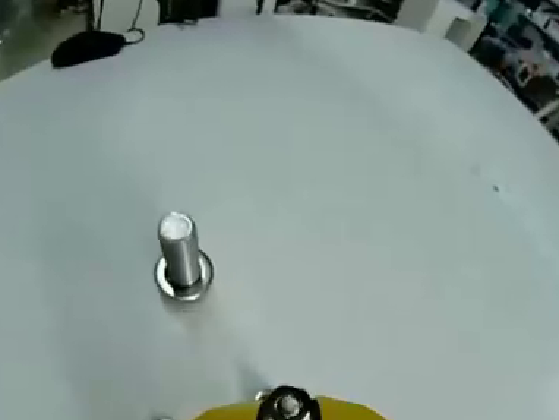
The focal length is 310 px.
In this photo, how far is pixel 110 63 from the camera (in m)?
0.339

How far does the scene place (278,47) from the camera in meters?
0.423

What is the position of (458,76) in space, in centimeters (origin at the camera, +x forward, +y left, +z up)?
(57.8, -40.2, 32.3)

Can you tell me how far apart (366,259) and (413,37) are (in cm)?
73.0

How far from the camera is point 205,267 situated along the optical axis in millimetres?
185

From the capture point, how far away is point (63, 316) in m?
0.158

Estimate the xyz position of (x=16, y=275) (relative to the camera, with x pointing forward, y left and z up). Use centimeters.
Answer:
(16.4, 19.5, -3.8)

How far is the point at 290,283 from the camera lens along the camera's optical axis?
0.206 metres

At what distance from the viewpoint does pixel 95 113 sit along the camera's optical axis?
0.275 meters

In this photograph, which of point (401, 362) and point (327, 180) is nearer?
point (401, 362)

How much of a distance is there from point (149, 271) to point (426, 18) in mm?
3431

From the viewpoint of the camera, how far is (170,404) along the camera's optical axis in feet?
0.472

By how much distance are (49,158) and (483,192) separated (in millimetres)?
478

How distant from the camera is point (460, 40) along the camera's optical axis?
9.047 feet

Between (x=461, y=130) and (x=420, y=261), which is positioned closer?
(x=420, y=261)

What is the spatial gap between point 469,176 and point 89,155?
0.417 meters

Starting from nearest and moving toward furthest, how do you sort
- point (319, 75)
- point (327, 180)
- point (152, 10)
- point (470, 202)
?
point (327, 180), point (470, 202), point (319, 75), point (152, 10)

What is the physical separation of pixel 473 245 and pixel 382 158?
5.07 inches

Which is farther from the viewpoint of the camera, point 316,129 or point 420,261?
point 316,129

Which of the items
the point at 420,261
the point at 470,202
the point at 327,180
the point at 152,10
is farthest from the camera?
the point at 152,10

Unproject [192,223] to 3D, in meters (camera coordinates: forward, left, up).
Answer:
(0.141, 0.040, -0.005)

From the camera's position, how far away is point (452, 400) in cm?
17.3

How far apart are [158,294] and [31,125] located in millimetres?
264
